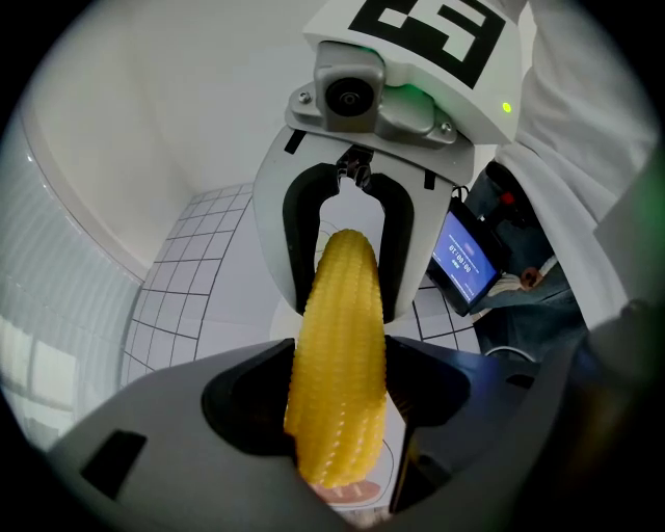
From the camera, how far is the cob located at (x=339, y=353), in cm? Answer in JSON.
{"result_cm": 6.5}
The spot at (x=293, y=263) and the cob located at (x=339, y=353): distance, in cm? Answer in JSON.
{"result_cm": 5.4}
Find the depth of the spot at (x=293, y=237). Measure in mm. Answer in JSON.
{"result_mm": 84}
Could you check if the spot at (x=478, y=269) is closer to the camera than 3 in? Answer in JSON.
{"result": false}
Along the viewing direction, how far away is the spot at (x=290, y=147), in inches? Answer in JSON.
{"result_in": 2.8}
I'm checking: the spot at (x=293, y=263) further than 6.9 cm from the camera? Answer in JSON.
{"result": true}
